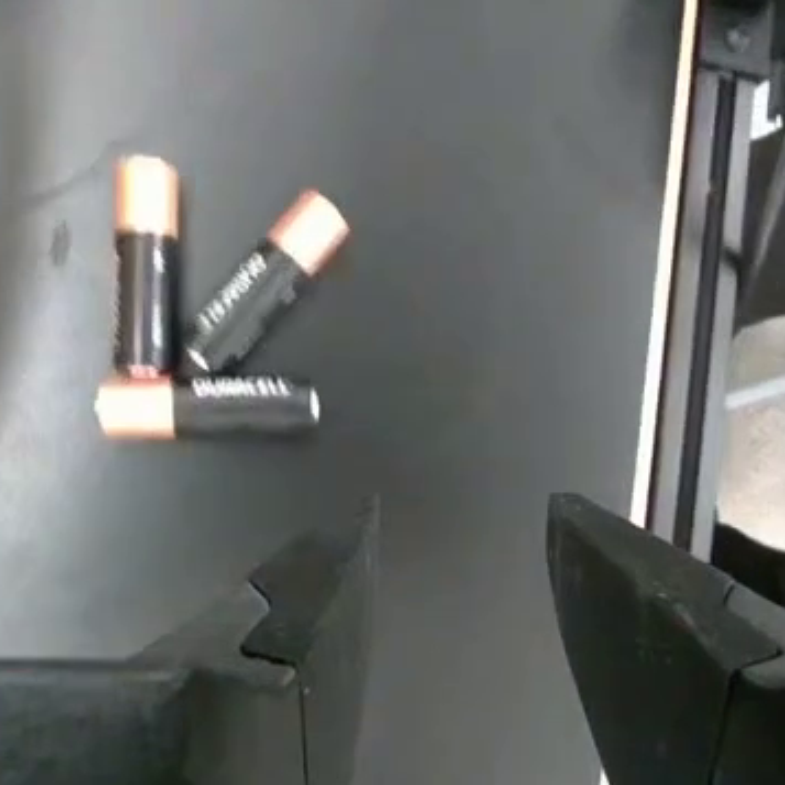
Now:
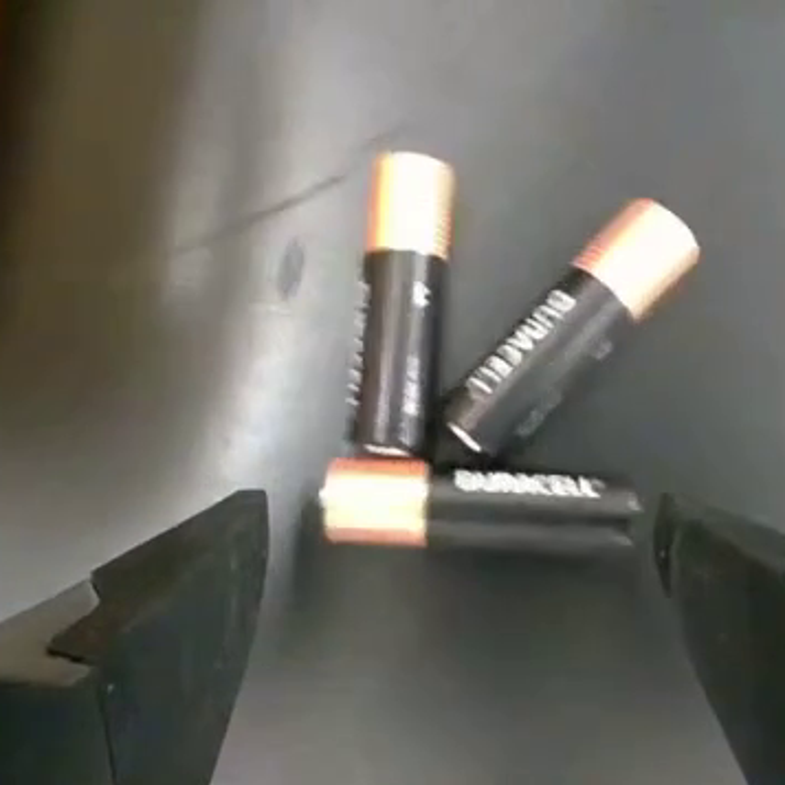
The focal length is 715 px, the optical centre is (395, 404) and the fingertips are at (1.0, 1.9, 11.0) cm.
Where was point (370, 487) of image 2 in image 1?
[132, 400]
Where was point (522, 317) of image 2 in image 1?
[232, 275]
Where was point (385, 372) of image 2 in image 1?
[138, 317]
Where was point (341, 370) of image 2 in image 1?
[105, 317]
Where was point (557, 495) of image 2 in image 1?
[263, 395]
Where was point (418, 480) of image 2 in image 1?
[167, 392]
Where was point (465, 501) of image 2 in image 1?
[200, 403]
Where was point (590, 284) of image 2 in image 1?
[277, 253]
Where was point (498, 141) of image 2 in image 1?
[210, 148]
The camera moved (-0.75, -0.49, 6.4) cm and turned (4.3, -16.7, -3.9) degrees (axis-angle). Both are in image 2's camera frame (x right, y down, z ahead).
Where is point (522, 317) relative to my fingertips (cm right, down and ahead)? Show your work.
Same point in image 1: (232, 275)
Lens distortion: small
Corrected for the turn = (232, 275) rotated by (-4.3, 16.7, 3.9) degrees = (451, 329)
Disparity in x = 451 − 522 = -71 px
Pixels from centre = 451 − 395 = 56 px
Depth = (focal length × move right − pixels from centre × move ahead) ÷ disparity = (715 × (-0.75) − 56 × 6.4) ÷ (-71) = (-536.25 − 358.4) ÷ (-71) = -894.65 ÷ (-71) = 12.6 cm
Right of the camera = (x − centre x) × depth ÷ focal length = (522 − 395) × 12.6 ÷ 715 = 2.2 cm
Down from the camera = (y − centre y) × depth ÷ focal length = (317 − 404) × 12.6 ÷ 715 = -1.5 cm
Offset = (right, down, depth) − fingertips = (2.2, -1.5, 12.6) − (1.0, 1.9, 11.0) = (1.2, -3.4, 1.6) cm
Between the fingers? no
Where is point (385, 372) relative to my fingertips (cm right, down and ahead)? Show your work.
Same point in image 1: (138, 317)
Lens distortion: small, but there's too little parallax to triangulate reliably
Depth ≈ 12.0 cm
Right of the camera = (x − centre x) × depth ÷ focal length = (385 − 395) × 12.0 ÷ 715 = -0.2 cm
Down from the camera = (y − centre y) × depth ÷ focal length = (372 − 404) × 12.0 ÷ 715 = -0.5 cm
Offset = (right, down, depth) − fingertips = (-0.2, -0.5, 12.0) − (1.0, 1.9, 11.0) = (-1.2, -2.4, 1.0) cm
Between the fingers? no
